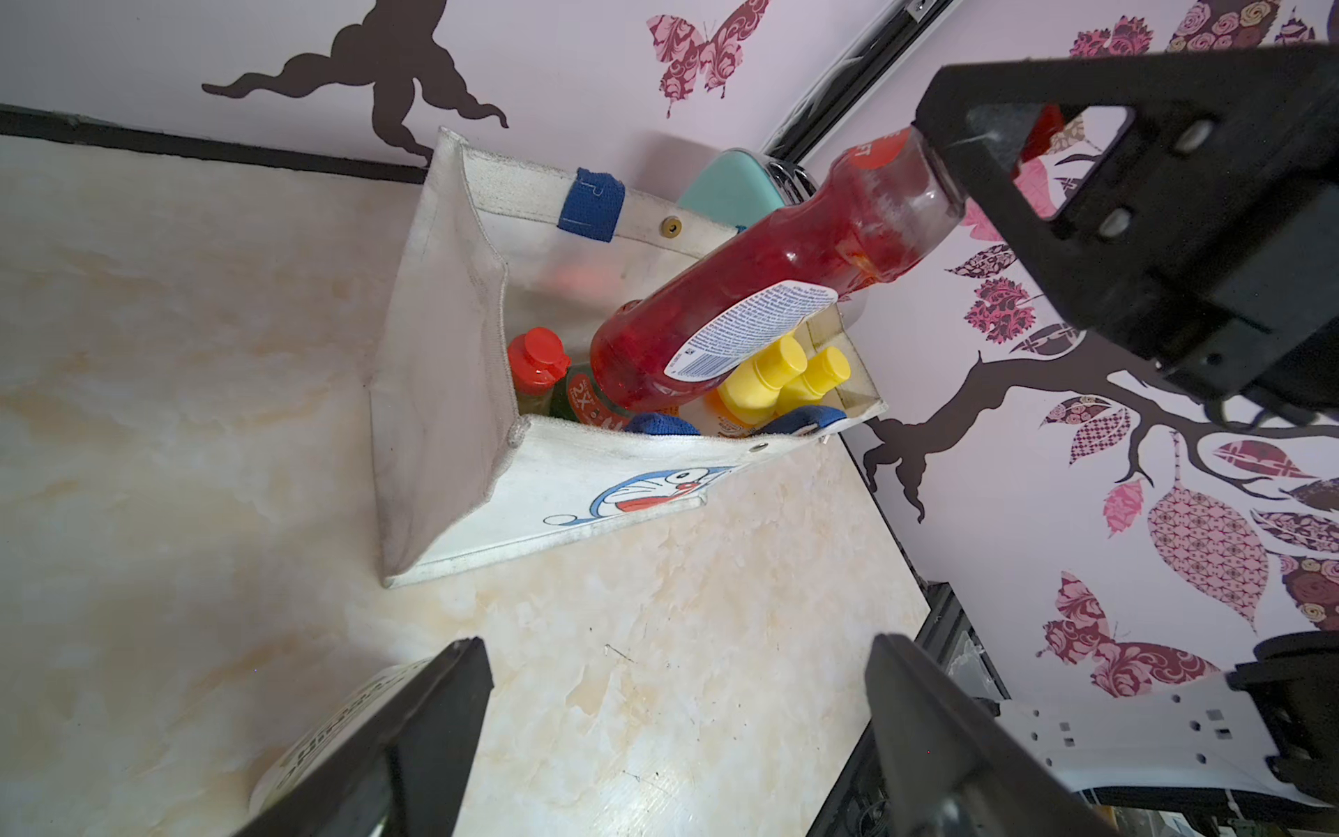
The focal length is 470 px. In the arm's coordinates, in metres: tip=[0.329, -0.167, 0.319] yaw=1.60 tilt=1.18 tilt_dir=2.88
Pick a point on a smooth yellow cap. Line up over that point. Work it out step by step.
Smooth yellow cap: pixel (825, 376)
Where the gripper would land: (401, 729)
Error right in the picture ≈ 0.189 m
Error up in the picture ≈ 0.205 m
Picture right, in the arm's axes = (cos(yaw), sin(yaw)) = (cos(1.60), sin(1.60)) = (-0.029, 1.000)
Picture up, in the arm's axes = (-sin(yaw), cos(yaw)) = (-1.000, -0.029)
Move = error right * picture right + error up * picture up = 0.189 * (-0.029, 1.000) + 0.205 * (-1.000, -0.029) = (-0.210, 0.183) m
New position = tip + move = (0.329, -0.167) + (-0.210, 0.183) = (0.119, 0.016) m
Length of the move = sqrt((-0.210)^2 + 0.183^2) = 0.279 m
Lined up before the move (within 0.02 m)? 0.279 >= 0.02, so no
